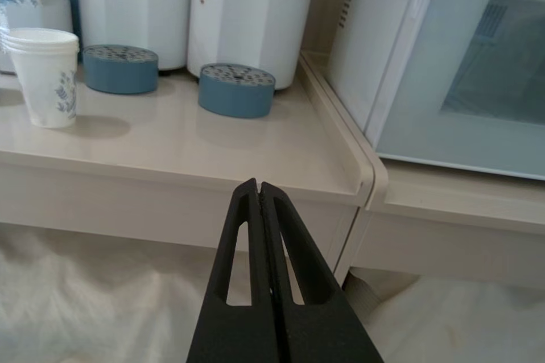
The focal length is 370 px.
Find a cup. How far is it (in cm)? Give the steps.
Position in the image: (45, 80)
Opposite edges: (40, 28), (40, 127)
Size in the image = 127 - 28 = 99 px
Actual size ≈ 11.3 cm
Distance = focal length · actual size / size in the image = 370 · 11.3 / 99 = 42.2 cm
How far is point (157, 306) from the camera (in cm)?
65.1
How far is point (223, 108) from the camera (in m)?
0.553
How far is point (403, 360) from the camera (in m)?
0.697
